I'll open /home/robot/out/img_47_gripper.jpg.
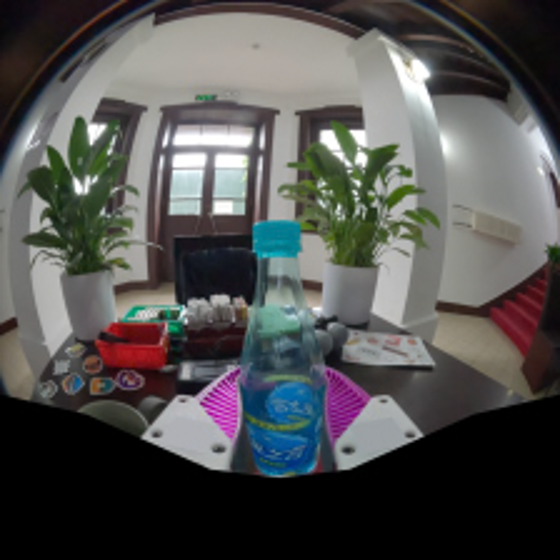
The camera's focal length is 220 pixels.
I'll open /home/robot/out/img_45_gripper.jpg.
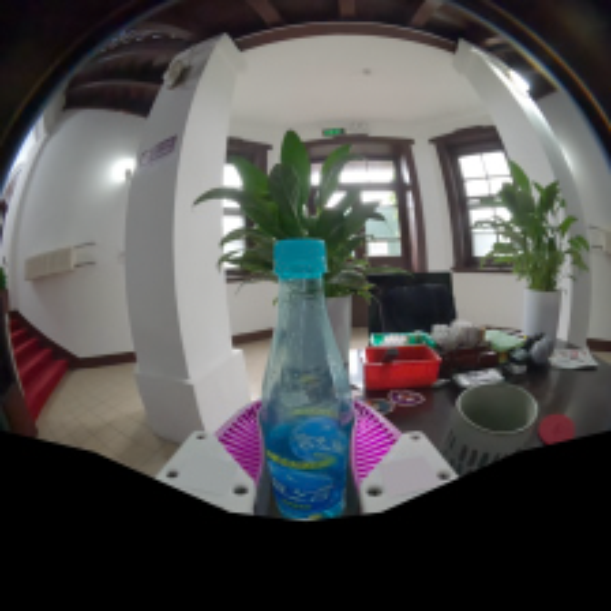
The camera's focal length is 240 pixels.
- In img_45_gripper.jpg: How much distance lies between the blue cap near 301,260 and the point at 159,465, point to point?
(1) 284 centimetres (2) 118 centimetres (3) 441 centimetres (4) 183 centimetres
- 4
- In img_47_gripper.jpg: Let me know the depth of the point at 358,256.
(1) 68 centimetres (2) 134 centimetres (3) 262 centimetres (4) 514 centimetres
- 1
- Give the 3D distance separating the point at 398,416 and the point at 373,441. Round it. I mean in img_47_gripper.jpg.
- 2 centimetres.
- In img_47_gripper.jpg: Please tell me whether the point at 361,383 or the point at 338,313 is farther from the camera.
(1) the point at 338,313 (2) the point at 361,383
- 1
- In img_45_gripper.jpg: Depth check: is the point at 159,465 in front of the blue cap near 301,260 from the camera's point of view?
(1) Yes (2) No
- 2
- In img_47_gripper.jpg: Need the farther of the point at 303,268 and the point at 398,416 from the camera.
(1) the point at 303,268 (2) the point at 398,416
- 1
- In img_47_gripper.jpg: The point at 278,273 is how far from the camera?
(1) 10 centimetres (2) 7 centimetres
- 1
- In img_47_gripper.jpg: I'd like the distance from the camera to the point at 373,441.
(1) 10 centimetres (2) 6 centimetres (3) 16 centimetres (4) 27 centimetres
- 2
